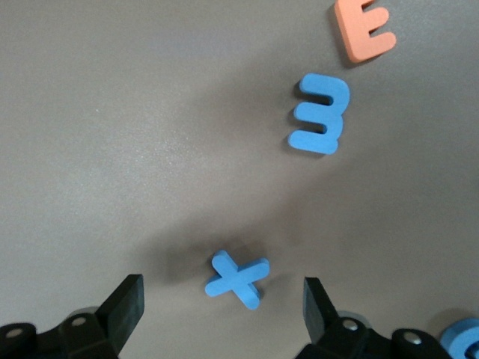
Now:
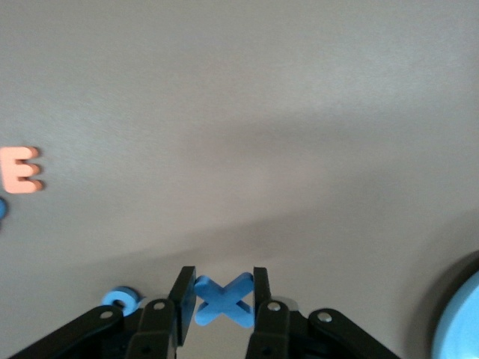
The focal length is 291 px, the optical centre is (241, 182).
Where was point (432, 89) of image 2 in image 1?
out of view
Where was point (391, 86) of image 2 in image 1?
out of view
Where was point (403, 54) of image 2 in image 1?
out of view
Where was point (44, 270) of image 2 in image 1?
[409, 169]
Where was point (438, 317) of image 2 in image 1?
out of view
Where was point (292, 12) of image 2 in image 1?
out of view
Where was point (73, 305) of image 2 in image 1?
[454, 211]
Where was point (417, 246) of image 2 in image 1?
out of view
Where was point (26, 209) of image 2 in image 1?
[372, 86]
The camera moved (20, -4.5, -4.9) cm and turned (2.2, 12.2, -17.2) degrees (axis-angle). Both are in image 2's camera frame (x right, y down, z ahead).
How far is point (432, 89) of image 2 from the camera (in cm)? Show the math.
Same point in image 1: out of view, so can't triangulate
Estimated depth ≈ 23.3 cm
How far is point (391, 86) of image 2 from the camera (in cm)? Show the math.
Same point in image 1: out of view, so can't triangulate
Estimated depth ≈ 22.8 cm
